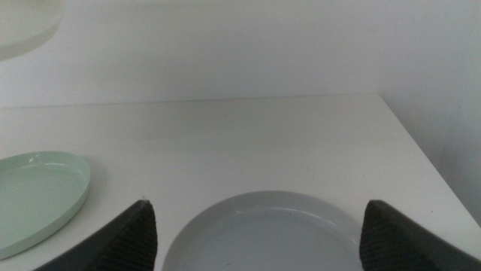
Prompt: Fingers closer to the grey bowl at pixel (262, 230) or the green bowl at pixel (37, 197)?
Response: The grey bowl

